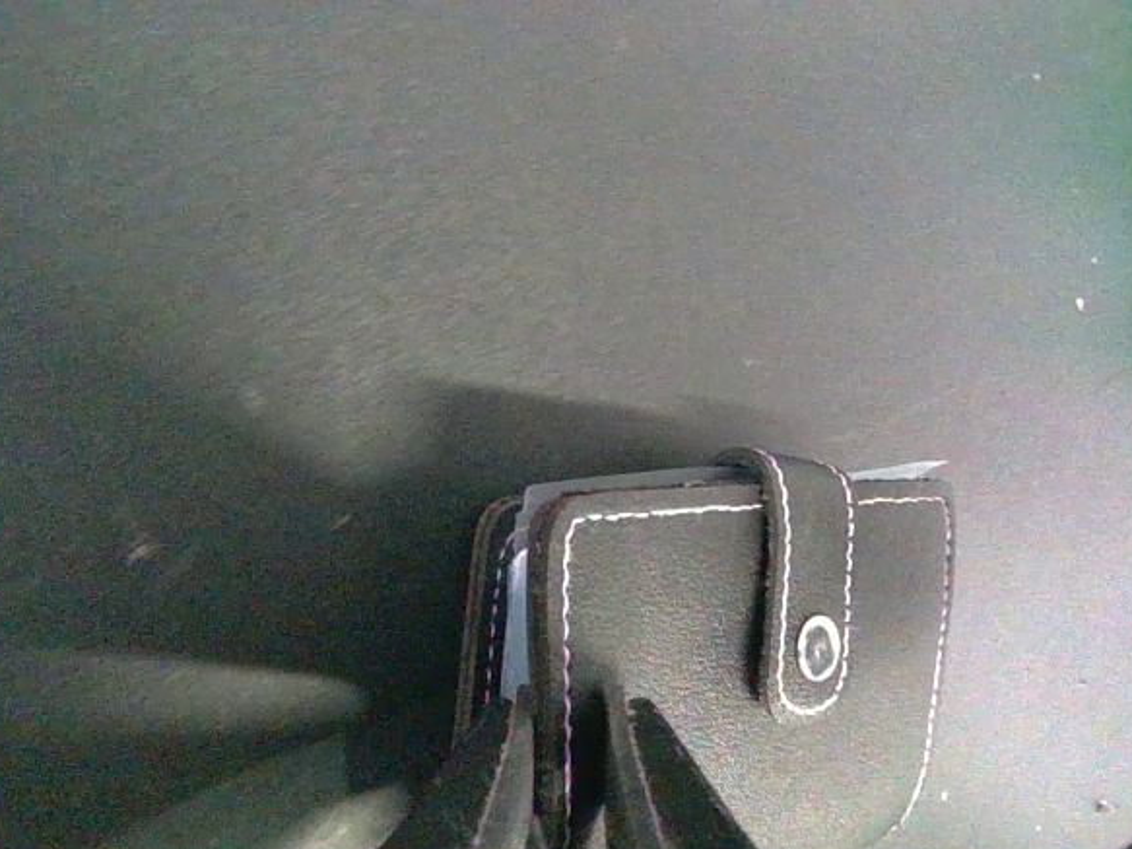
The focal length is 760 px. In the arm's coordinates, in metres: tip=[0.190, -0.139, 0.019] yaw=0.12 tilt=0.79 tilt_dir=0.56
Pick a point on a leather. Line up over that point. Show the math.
Leather: pixel (647, 577)
Going straight down, the gripper lands at: (570, 735)
Gap right in the picture ≈ 0.008 m
Gap up in the picture ≈ 0.020 m
Picture right, in the arm's axes = (cos(yaw), sin(yaw)) = (cos(0.12), sin(0.12)) = (0.993, 0.120)
Picture up, in the arm's axes = (-sin(yaw), cos(yaw)) = (-0.120, 0.993)
Move = gap right × picture right + gap up × picture up = 0.008 × (0.993, 0.120) + 0.020 × (-0.120, 0.993) = (0.006, 0.021) m
Target = tip + move = (0.190, -0.139) + (0.006, 0.021) = (0.196, -0.118) m
Length of the move = √(0.006² + 0.021²) = 0.022 m
Already lined up (within 0.02 m)? 0.022 ≥ 0.02, so no
